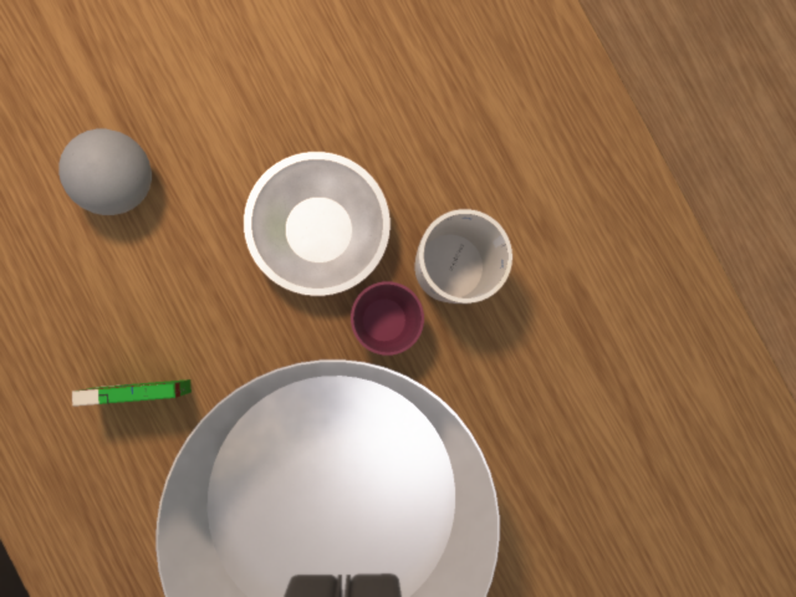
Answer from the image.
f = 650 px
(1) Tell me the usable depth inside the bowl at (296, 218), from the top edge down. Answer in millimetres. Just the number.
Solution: 26
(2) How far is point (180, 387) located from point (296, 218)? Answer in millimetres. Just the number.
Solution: 142
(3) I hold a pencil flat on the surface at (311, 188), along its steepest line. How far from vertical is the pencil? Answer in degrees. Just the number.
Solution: 54
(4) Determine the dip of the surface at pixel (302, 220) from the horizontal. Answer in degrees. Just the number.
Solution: 0
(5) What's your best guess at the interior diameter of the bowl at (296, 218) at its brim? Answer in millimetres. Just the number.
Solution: 90
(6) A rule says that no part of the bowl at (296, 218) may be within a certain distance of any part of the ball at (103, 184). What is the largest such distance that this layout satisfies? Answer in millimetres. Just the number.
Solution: 67
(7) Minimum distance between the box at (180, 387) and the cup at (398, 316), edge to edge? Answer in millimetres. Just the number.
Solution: 118
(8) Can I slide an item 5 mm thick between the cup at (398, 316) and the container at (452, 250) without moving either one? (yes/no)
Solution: yes
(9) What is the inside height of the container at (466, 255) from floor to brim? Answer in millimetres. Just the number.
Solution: 59
